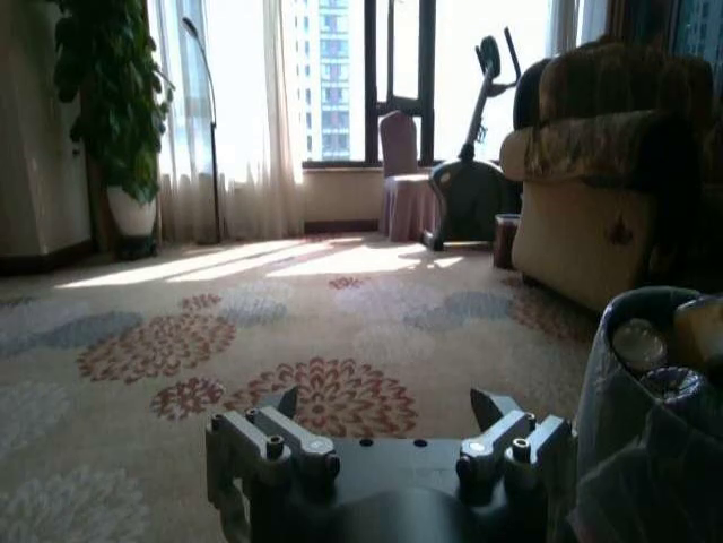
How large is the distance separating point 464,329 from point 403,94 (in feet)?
9.095

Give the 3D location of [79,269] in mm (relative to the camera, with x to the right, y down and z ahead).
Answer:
(-2008, -27, 2552)

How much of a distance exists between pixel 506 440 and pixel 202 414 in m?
1.098

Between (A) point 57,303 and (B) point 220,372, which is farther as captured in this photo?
(A) point 57,303

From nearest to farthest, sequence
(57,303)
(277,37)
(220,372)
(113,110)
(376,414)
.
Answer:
(376,414) → (220,372) → (57,303) → (113,110) → (277,37)

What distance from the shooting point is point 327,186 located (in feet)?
12.143

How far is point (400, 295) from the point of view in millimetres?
1996

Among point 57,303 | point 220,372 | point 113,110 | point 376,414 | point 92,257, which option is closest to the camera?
point 376,414

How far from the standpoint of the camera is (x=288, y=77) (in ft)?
11.275

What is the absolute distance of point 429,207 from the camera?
3.293m

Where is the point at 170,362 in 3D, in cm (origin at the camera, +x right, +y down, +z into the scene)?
(-71.9, 24.1, 134.1)

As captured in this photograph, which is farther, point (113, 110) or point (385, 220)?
point (385, 220)

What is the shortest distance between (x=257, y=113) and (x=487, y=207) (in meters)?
2.183

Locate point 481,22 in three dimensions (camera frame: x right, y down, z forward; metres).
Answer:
(1.211, -1.979, 3.805)

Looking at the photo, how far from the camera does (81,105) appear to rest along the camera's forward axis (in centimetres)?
272.9

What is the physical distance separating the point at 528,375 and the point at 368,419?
1.930 feet

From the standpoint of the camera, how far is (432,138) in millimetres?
3939

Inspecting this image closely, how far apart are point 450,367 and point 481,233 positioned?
78.83 inches

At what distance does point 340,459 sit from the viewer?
0.421ft

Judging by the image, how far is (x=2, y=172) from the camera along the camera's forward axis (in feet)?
7.645

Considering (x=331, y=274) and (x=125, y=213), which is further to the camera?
(x=125, y=213)

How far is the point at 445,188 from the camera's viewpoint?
3040mm

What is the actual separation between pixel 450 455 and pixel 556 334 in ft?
5.269
